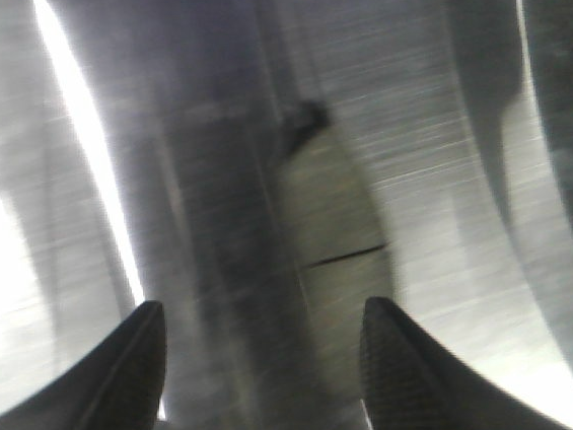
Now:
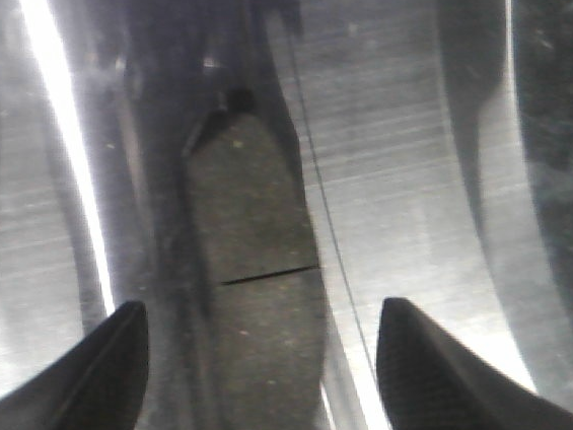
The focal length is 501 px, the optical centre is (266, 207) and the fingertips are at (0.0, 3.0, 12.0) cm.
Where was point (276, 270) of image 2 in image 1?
[354, 251]
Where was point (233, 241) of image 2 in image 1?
[320, 229]
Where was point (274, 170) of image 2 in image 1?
[348, 171]
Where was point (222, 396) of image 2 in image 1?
[316, 361]
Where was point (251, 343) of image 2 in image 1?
[336, 313]
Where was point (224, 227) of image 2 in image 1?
[313, 218]
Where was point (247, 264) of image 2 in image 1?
[331, 247]
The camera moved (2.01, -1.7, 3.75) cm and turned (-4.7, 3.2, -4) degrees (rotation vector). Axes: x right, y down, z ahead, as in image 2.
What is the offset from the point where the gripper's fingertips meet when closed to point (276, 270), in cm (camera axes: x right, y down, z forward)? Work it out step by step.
Same point in image 1: (354, 251)
Lens distortion: small
With the camera's turn undone = (354, 251) rotated by (4.7, -3.2, 4) degrees = (323, 215)
Disparity in y = 215 - 270 = -55 px
Pixels from centre = 215 - 207 = 8 px
Depth = (focal length · move down - pixels from centre · move ahead) / disparity = (501 · (-1.7) - 8 · 3.75) / (-55) = (-851.7 - 30) / (-55) = -881.7 / (-55) = 16.0 cm
Right of the camera = (x - centre x) · depth / focal length = (276 - 266) · 16.0 / 501 = 0.3 cm
Down from the camera = (y - centre y) · depth / focal length = (270 - 207) · 16.0 / 501 = 2.0 cm
From the fingertips = (right, down, depth) - fingertips = (0.3, 2.0, 16.0) - (0.0, 3.0, 12.0) = (0.3, -1.0, 4.0) cm
Between the fingers? no
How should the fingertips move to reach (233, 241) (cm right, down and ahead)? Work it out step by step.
Same point in image 1: (320, 229)
Lens distortion: small
With the camera's turn undone = (320, 229) rotated by (4.7, -3.2, 4) degrees = (292, 191)
Disparity in x = 292 - 233 = 59 px
Pixels from centre = 292 - 266 = 26 px
Depth = (focal length · move right - pixels from centre · move ahead) / disparity = (501 · 2.01 - 26 · 3.75) / 59 = (1007.01 - 97.5) / 59 = 909.51 / 59 = 15.4 cm
Right of the camera = (x - centre x) · depth / focal length = (233 - 266) · 15.4 / 501 = -1.0 cm
Down from the camera = (y - centre y) · depth / focal length = (241 - 207) · 15.4 / 501 = 1.0 cm
From the fingertips = (right, down, depth) - fingertips = (-1.0, 1.0, 15.4) - (0.0, 3.0, 12.0) = (-1.0, -2.0, 3.4) cm
Between the fingers? no
